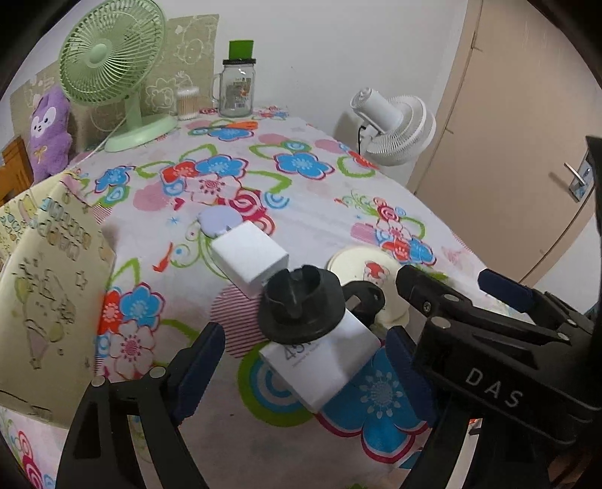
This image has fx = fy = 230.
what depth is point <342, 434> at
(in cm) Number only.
11.0
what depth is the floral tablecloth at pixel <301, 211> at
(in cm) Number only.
23.1
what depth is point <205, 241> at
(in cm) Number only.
18.9
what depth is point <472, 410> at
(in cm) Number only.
4.8
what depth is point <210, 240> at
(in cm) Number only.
19.0
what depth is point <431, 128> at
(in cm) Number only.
53.6
